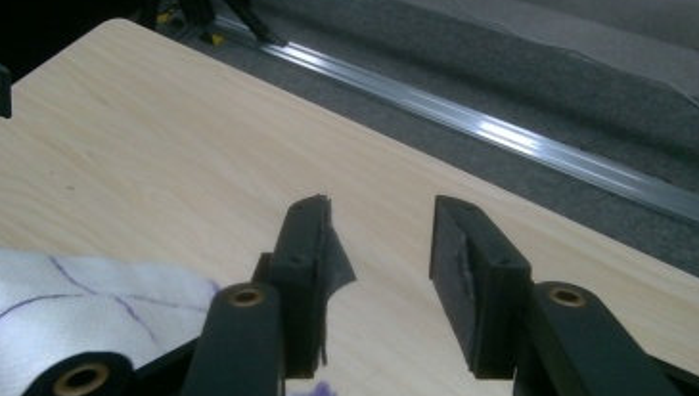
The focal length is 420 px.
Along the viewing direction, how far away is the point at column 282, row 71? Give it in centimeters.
137.0 cm

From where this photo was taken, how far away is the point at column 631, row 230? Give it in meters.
1.004 m

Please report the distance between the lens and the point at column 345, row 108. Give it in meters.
1.266 m

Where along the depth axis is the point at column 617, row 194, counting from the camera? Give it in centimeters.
104.9 cm

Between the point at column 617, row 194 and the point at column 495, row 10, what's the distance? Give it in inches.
30.6 in

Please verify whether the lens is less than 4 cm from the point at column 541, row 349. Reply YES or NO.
NO

